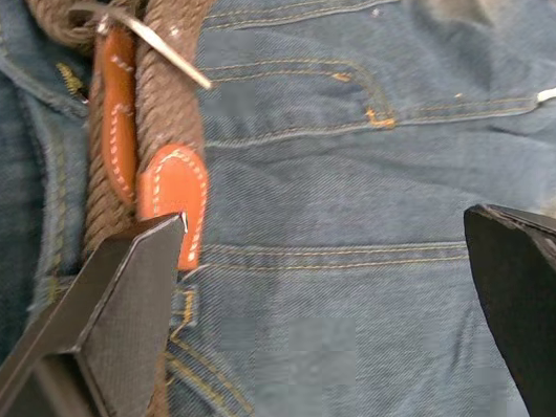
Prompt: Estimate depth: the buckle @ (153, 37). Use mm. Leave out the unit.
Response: 130

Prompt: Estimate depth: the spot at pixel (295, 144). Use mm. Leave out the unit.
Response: 192

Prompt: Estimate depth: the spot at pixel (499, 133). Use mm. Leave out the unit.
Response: 241

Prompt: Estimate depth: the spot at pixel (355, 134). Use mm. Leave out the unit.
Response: 208

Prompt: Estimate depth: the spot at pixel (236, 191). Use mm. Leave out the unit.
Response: 171

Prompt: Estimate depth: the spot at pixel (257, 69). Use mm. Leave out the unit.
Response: 198

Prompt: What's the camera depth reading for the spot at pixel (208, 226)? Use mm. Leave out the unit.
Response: 161

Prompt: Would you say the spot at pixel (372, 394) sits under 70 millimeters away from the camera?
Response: No.

